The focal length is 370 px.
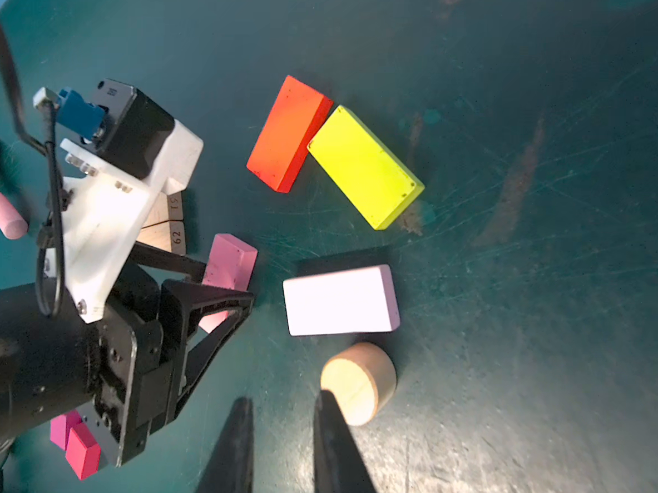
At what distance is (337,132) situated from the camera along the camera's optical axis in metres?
0.202

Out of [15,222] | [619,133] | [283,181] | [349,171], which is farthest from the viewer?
[15,222]

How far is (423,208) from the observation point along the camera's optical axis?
198 mm

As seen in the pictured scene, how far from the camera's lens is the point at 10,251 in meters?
0.431

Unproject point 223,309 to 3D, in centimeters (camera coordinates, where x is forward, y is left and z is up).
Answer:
(21.4, 6.1, -3.3)

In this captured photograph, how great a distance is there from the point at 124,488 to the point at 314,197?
0.291 metres

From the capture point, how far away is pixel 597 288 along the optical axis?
0.168m

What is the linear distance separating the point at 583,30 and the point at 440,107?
6.0 cm

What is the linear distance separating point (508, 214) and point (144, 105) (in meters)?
0.164

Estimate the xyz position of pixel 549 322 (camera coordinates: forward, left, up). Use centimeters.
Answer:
(17.7, -9.0, -2.8)

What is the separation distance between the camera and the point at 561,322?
0.573ft

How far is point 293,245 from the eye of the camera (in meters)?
0.235

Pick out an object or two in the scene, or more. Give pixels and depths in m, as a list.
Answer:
- short tan cylinder (357, 382): 0.186 m

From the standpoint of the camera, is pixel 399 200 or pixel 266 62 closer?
pixel 399 200

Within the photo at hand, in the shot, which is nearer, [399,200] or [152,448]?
[399,200]

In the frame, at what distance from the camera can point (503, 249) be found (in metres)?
0.183

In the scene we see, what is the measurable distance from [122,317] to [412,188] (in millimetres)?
142

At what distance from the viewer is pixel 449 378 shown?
19.6 cm
